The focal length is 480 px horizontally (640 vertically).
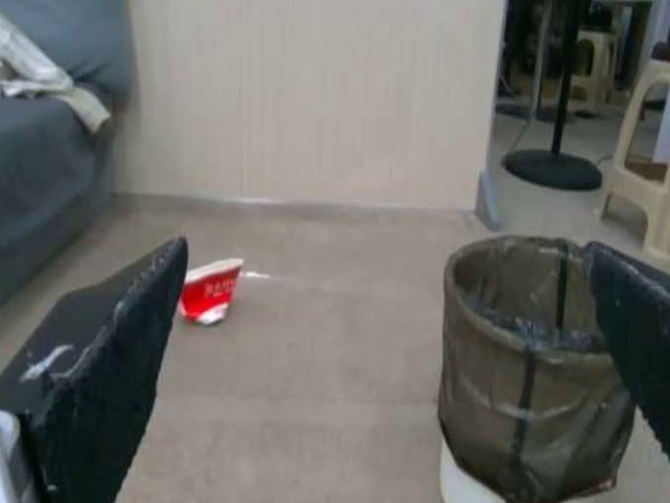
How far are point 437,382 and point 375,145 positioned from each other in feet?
2.486

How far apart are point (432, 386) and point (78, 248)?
0.861 metres

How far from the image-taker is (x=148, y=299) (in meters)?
0.107

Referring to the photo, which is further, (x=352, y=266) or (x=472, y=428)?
(x=352, y=266)

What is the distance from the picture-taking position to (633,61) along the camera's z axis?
12.381 feet

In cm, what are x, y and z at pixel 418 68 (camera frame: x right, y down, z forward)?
(24.9, -40.7, 142.5)

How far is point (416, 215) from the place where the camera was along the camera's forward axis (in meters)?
1.505

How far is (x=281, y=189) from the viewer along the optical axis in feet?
4.894

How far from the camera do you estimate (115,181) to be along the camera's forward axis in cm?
144.5

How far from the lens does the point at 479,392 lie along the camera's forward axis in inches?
20.71

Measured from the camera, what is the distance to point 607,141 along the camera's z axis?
99.87 inches

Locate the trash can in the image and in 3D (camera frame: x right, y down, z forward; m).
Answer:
(527, 398), at (0.194, 0.111, 0.482)

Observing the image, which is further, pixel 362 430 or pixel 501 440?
pixel 362 430

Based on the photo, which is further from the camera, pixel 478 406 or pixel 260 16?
pixel 260 16

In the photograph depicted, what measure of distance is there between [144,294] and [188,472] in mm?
581

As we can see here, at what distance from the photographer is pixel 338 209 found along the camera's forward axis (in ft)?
4.870

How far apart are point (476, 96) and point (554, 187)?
0.593 m

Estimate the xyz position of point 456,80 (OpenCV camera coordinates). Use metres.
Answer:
(0.364, -0.385, 1.442)
